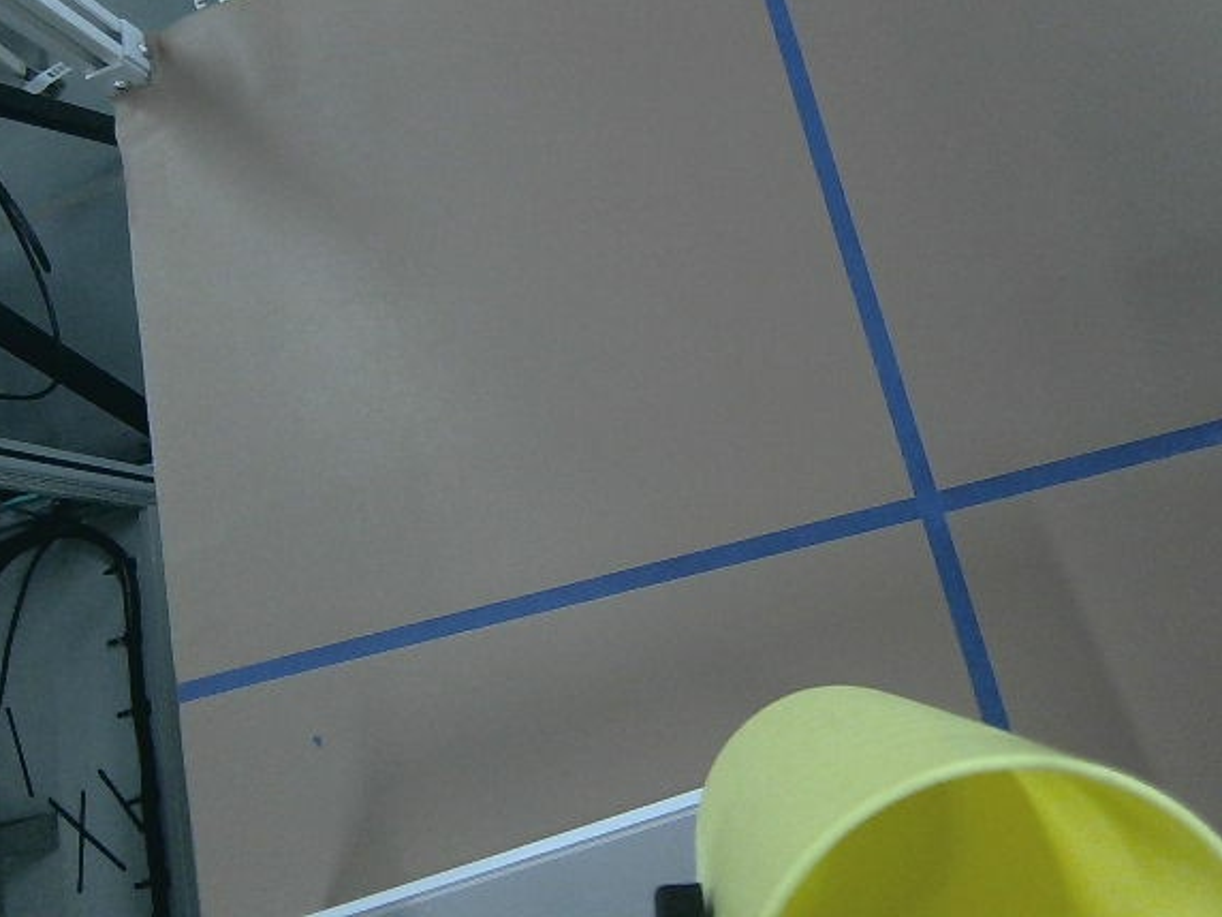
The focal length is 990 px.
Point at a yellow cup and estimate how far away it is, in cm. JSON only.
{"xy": [853, 800], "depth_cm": 14.8}
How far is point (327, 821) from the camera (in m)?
0.484
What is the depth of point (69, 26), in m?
0.546
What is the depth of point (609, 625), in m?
0.466
